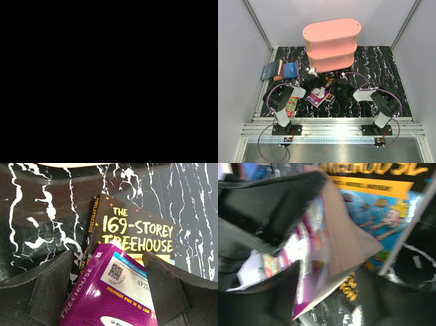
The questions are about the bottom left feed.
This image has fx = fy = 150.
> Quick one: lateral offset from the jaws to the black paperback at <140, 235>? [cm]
Something like 3.8cm to the right.
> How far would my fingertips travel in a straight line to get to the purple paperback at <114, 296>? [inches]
1.5in, roughly.
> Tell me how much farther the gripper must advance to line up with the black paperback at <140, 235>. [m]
Around 0.037m forward.
